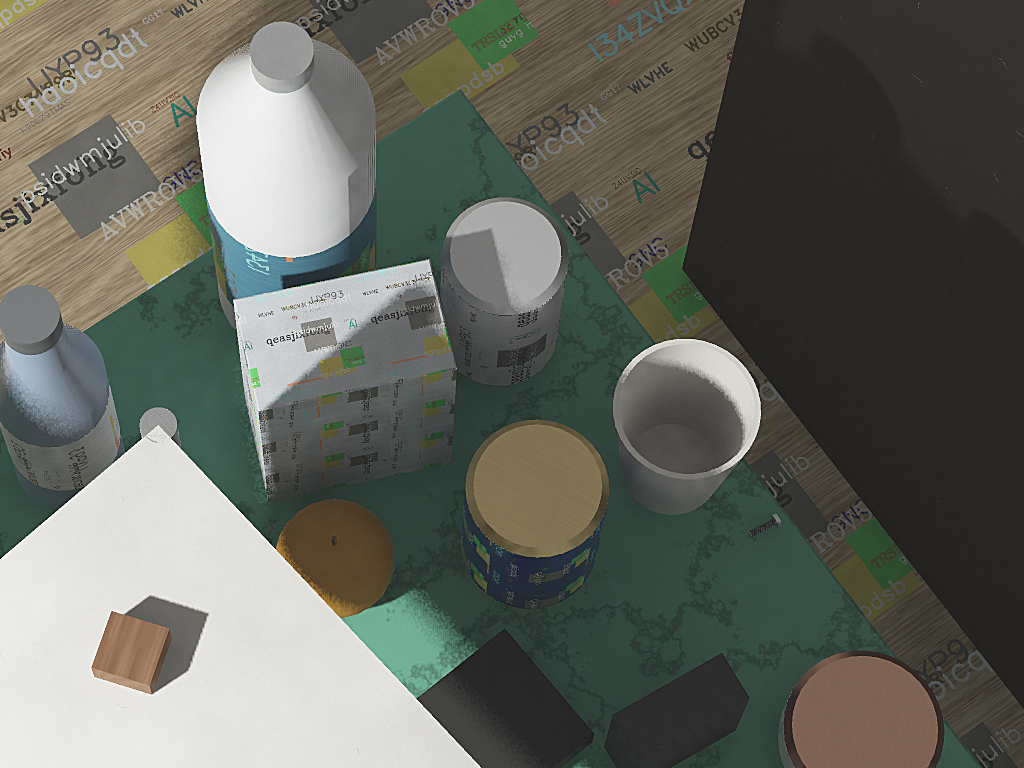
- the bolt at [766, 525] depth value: 1.84 m
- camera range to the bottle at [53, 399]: 1.69 m
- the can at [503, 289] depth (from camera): 1.76 m
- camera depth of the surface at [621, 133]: 2.64 m
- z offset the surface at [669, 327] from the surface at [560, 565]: 0.84 m
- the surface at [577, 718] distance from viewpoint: 1.79 m
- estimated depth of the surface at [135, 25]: 2.66 m
